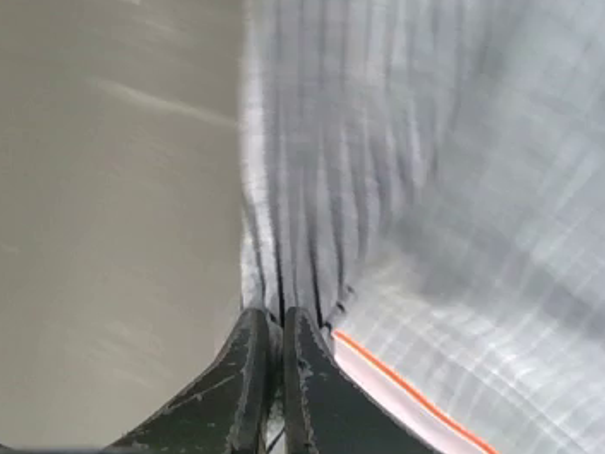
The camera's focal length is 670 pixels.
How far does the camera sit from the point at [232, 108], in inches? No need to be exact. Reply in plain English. The distance between the lens and the point at [232, 108] is 8 inches.
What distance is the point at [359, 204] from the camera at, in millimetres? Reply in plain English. Looking through the camera, the point at [359, 204] is about 197 millimetres away.
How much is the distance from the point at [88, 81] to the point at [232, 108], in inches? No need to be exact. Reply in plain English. The vector from the point at [88, 81] to the point at [232, 108] has a length of 2 inches.
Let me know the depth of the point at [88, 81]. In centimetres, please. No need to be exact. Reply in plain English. In this image, the depth of the point at [88, 81] is roughly 21 centimetres.
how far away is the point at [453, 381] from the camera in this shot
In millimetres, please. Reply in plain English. The depth of the point at [453, 381] is 219 millimetres.
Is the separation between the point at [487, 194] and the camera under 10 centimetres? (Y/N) N.
